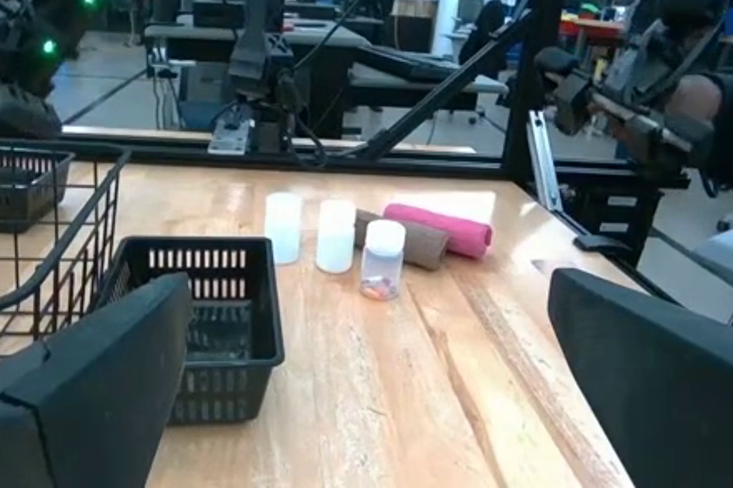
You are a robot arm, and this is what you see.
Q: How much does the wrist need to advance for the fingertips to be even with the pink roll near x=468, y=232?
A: Around 38.9 cm.
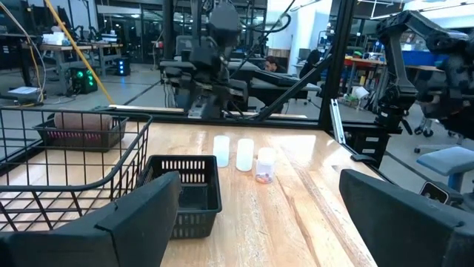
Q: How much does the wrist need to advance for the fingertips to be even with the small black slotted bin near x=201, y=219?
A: Around 14.3 cm.
